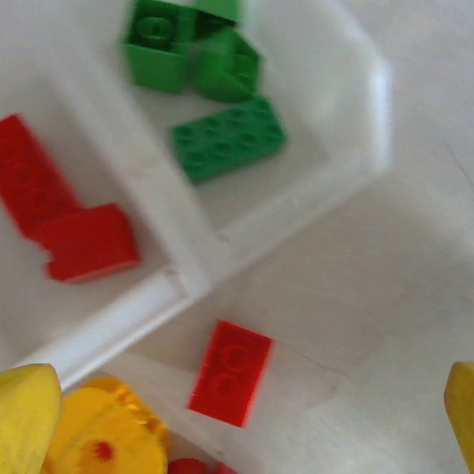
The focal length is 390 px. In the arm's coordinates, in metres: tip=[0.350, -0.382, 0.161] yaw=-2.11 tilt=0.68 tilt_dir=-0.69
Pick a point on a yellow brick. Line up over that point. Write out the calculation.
Yellow brick: at (103, 434)
Where the gripper would land: (224, 350)
Error right in the picture: about -0.058 m
Error up in the picture: about -0.038 m
Picture right, in the arm's axes = (cos(yaw), sin(yaw)) = (cos(-2.11), sin(-2.11)) = (-0.513, -0.858)
Picture up, in the arm's axes = (-sin(yaw), cos(yaw)) = (0.858, -0.513)
Move = error right * picture right + error up * picture up = -0.058 * (-0.513, -0.858) + (-0.038) * (0.858, -0.513) = (-0.003, 0.069) m
Goal = tip + move = (0.350, -0.382) + (-0.003, 0.069) = (0.347, -0.313) m
Length of the move = sqrt((-0.003)^2 + 0.069^2) = 0.069 m
Lined up to begin with (within 0.02 m)? 0.069 >= 0.02, so no
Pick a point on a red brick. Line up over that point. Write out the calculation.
Red brick: at (230, 369)
Where the gripper would land: (224, 350)
Error right in the picture: about 0.003 m
Error up in the picture: about -0.010 m
Picture right, in the arm's axes = (cos(yaw), sin(yaw)) = (cos(-2.11), sin(-2.11)) = (-0.513, -0.858)
Picture up, in the arm's axes = (-sin(yaw), cos(yaw)) = (0.858, -0.513)
Move = error right * picture right + error up * picture up = 0.003 * (-0.513, -0.858) + (-0.010) * (0.858, -0.513) = (-0.010, 0.003) m
Goal = tip + move = (0.350, -0.382) + (-0.010, 0.003) = (0.340, -0.379) m
Length of the move = sqrt((-0.010)^2 + 0.003^2) = 0.010 m
Lined up to begin with (within 0.02 m)? 0.010 < 0.02, so yes
